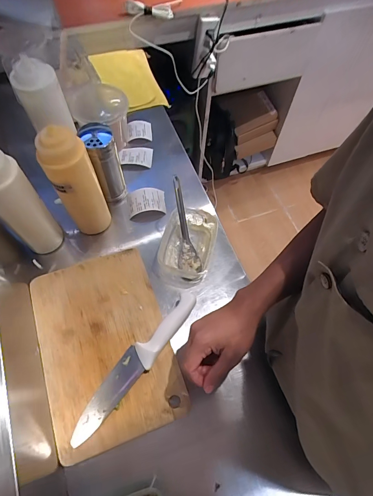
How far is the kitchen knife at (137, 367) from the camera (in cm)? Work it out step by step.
Opposite edges: (189, 293), (72, 447)
Actual size across the line of sight: about 30.4 cm
Size in the image = sqrt((189 - 72)^2 + (447 - 293)^2) = 193 px
Focal length: about 310 px
Depth = focal length * actual size / size in the image = 310 * 30.4 / 193 = 48.8 cm
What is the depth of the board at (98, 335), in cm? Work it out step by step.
Opposite edges: (69, 266), (128, 440)
Actual size across the line of sight: about 30.3 cm
Size in the image = sqrt((128 - 69)^2 + (440 - 266)^2) = 184 px
Depth = focal length * actual size / size in the image = 310 * 30.3 / 184 = 51.0 cm
